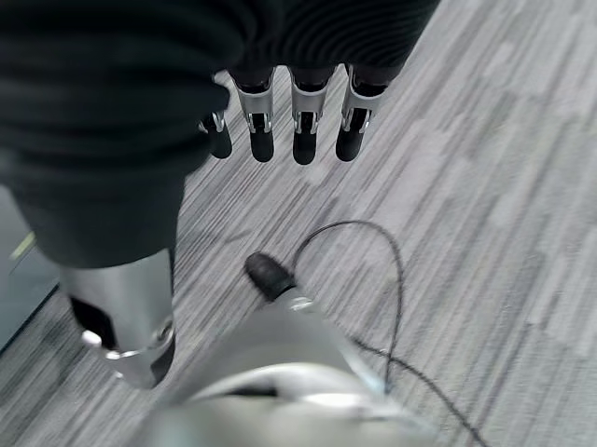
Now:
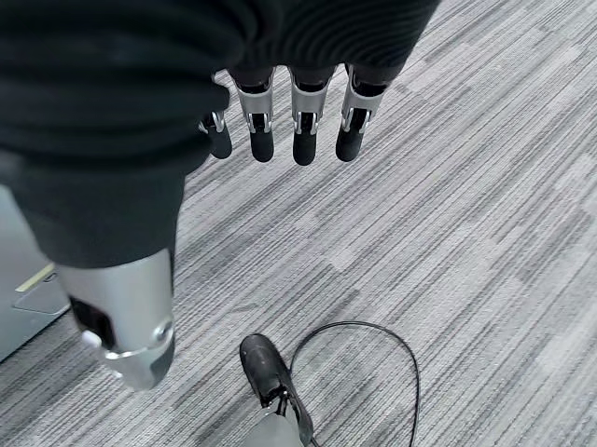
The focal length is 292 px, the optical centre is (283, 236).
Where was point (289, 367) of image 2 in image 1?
[292, 273]
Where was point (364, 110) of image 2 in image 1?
on the gripper
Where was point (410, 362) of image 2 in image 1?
[391, 244]
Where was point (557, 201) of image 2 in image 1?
[487, 86]
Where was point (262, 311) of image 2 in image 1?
[256, 234]
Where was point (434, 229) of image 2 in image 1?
[390, 131]
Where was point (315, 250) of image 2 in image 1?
[291, 172]
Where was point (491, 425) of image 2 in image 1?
[462, 274]
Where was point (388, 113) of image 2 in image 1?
hidden
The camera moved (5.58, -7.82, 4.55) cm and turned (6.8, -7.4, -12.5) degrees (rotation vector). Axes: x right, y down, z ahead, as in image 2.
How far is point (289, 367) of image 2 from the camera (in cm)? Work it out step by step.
In image 1: (292, 273)
Lens distortion: small
Without the rotation = (292, 273) rotated by (-6.8, 7.4, 12.5) degrees = (318, 315)
Disparity in y = 315 − 367 = -52 px
Pixels from centre = 315 − 236 = 79 px
Depth = (focal length × move down − pixels from centre × move ahead) ÷ disparity = (292 × (-7.82) − 79 × 4.55) ÷ (-52) = (-2283.44 − 359.45) ÷ (-52) = -2642.89 ÷ (-52) = 50.8 cm
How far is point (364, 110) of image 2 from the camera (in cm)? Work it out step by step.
In image 1: it moves with the camera, so can't triangulate
Estimated depth ≈ 13.7 cm
